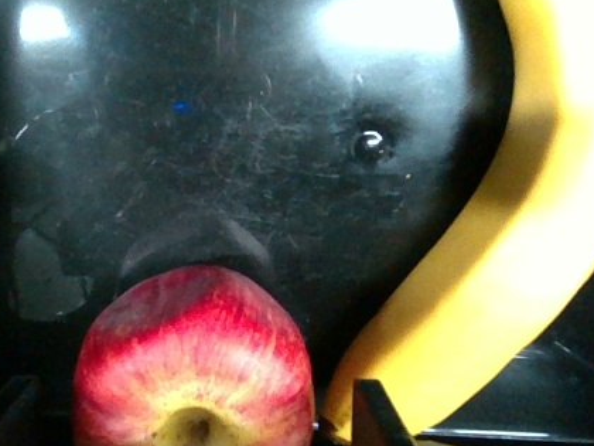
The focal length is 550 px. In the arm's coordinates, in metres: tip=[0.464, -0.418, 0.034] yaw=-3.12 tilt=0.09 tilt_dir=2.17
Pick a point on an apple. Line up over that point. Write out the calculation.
Apple: pixel (194, 402)
Spot straight below the gripper: (196, 411)
Error right in the image ≈ 0.000 m
Error up in the image ≈ 0.017 m
Image right, in the arm's axes = (cos(yaw), sin(yaw)) = (cos(-3.12), sin(-3.12)) = (-1.000, -0.022)
Image up, in the arm's axes = (-sin(yaw), cos(yaw)) = (0.022, -1.000)
Move = error right × image right + error up × image up = 0.000 × (-1.000, -0.022) + 0.017 × (0.022, -1.000) = (0.000, -0.017) m
Target = tip + move = (0.464, -0.418) + (0.000, -0.017) = (0.464, -0.435) m
Distance to move = √(0.000² + (-0.017)²) = 0.017 m
Already lined up (within 0.02 m)? 0.017 < 0.02, so yes
